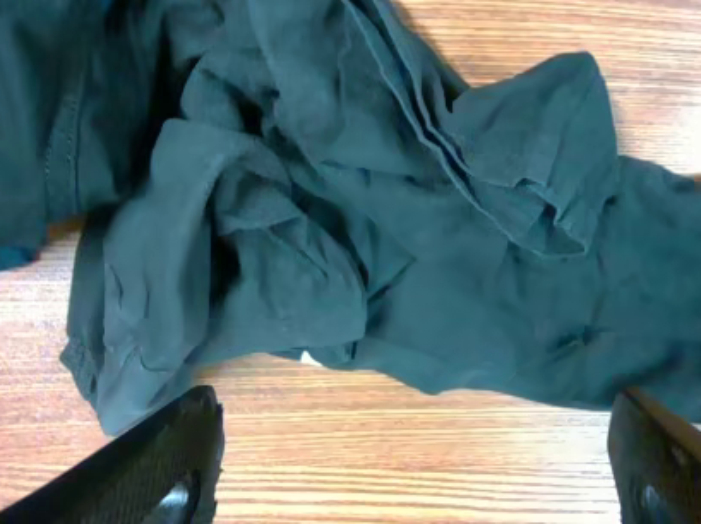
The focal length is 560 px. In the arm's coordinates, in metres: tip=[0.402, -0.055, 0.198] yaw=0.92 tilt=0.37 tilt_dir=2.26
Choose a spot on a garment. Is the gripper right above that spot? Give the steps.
Garment: at (395, 221)
Spot straight below the gripper: (383, 244)
Gap right in the image: about 0.006 m
Gap up in the image: about 0.013 m
Image right, in the arm's axes = (cos(yaw), sin(yaw)) = (cos(0.92), sin(0.92)) = (0.606, 0.796)
Image up, in the arm's axes = (-sin(yaw), cos(yaw)) = (-0.796, 0.606)
Move = gap right * image right + gap up * image up = 0.006 * (0.606, 0.796) + 0.013 * (-0.796, 0.606) = (-0.007, 0.013) m
Target = tip + move = (0.402, -0.055) + (-0.007, 0.013) = (0.395, -0.042) m
Length of the move = sqrt((-0.007)^2 + 0.013^2) = 0.015 m
Lined up (within 0.02 m)? 0.015 < 0.02, so yes
